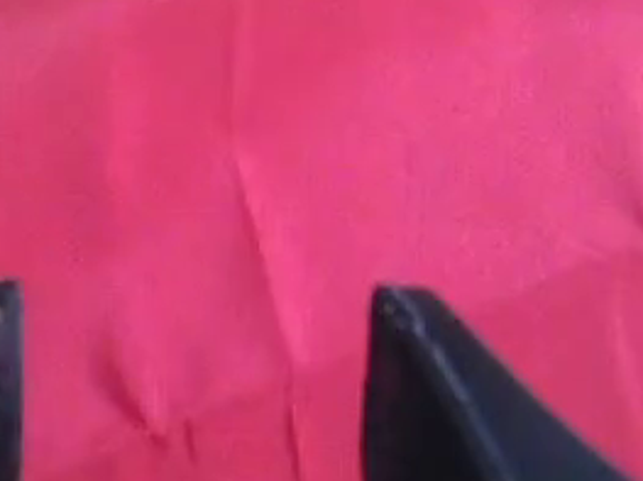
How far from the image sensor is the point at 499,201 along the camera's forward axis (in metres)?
0.437

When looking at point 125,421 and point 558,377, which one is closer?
point 125,421

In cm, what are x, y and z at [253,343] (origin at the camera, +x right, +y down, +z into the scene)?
(-2.1, 3.1, 38.1)

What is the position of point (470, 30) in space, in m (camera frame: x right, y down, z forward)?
(0.054, -0.075, 0.432)

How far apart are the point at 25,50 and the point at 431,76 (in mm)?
149

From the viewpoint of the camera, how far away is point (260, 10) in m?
0.383

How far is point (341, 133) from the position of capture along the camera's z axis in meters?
0.400

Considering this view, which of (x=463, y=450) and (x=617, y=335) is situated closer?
(x=463, y=450)

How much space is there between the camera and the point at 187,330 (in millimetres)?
369

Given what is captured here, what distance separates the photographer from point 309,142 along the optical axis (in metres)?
0.393

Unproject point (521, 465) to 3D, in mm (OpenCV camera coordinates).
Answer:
(14, 15, 89)

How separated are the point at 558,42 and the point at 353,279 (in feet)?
0.418

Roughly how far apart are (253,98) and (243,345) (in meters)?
0.077

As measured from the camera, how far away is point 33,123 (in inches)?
13.39

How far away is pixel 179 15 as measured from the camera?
36.7cm

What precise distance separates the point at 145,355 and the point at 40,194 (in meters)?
0.058

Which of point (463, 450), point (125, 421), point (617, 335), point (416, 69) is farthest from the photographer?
point (617, 335)

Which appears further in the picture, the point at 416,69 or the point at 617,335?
the point at 617,335

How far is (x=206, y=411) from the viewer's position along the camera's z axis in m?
0.372

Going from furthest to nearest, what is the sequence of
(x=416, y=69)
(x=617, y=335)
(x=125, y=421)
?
(x=617, y=335)
(x=416, y=69)
(x=125, y=421)

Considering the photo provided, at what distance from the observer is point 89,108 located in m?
0.350

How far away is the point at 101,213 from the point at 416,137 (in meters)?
0.120
